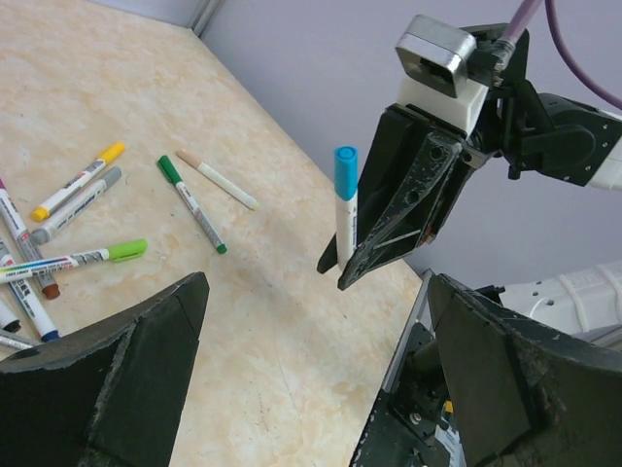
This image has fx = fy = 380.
Operator: Tell me how much farther the gripper must advance to line up with the pen at <165, 164>. [cm] Just the number.
Robot: 26.4
Operator: Relative to the hand, does the pen at <165, 164> fall on the left or right?
Robot: left
